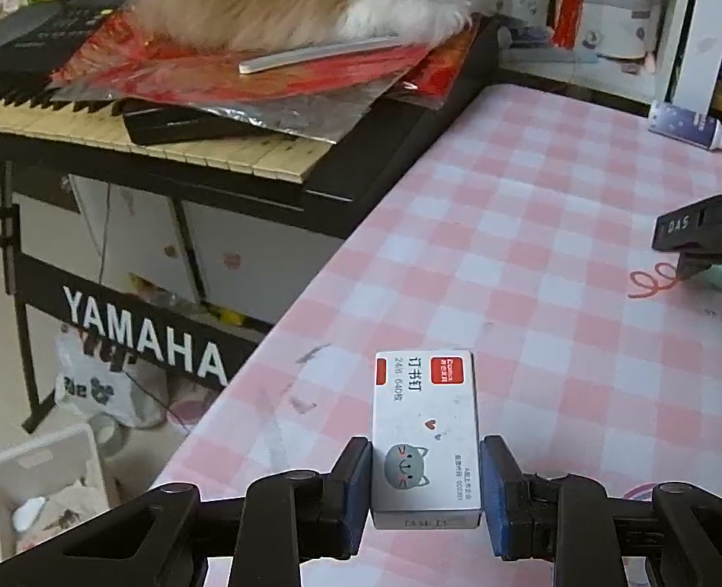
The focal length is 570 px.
1. Can you estimate how far pixel 654,62 is from pixel 241,371 (millimetres)? Roughly is fine. Don't use digits.
six hundred sixty millimetres
2. In the actual world, pixel 531,14 is how far from pixel 491,105 (millimetres)? Roughly is fine. Don't use digits.
two hundred sixty-one millimetres
3. Pixel 654,62 — depth (millimetres)? Roughly is fine. Don't use digits.
six hundred thirty-seven millimetres
4. how about pixel 320,200, is it farther than 200 millimetres from the camera
(Y/N)
Y
5. Depth reading at pixel 241,371 (millimetres)? Roughly is fine. Don't use digits.
two hundred ninety-six millimetres
6. Which would the camera see as farther away: pixel 565,362 or pixel 531,14?
pixel 531,14
